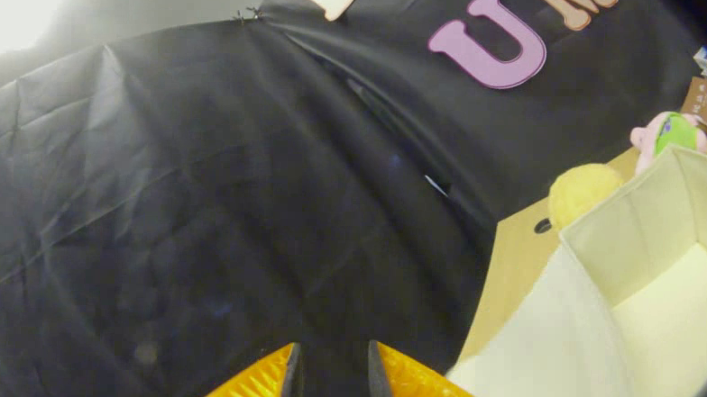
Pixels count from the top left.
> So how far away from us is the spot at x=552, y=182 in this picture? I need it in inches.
Depth: 31.1 inches.
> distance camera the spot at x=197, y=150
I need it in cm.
It's 62.9 centimetres away.
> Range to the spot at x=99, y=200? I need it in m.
The spot at x=99, y=200 sits about 0.463 metres away.
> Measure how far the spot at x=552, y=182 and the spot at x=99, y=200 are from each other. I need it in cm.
They're about 122.0 centimetres apart.
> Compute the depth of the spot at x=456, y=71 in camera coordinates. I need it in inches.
I'd say 31.4 inches.
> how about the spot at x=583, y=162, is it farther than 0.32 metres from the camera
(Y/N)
Y
